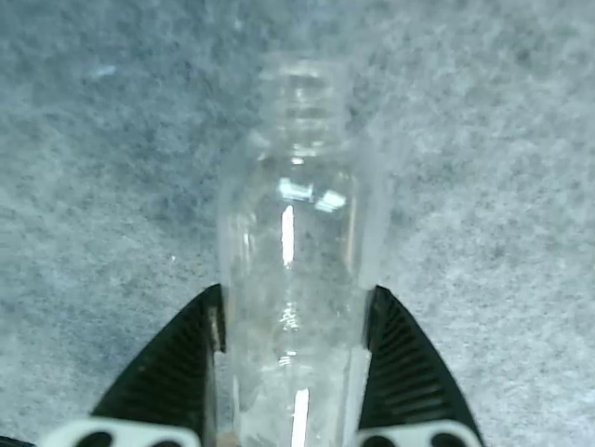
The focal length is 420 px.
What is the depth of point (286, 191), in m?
0.114
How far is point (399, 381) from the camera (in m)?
0.090
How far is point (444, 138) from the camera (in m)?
0.110
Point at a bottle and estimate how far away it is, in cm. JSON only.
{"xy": [298, 283], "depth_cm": 12.6}
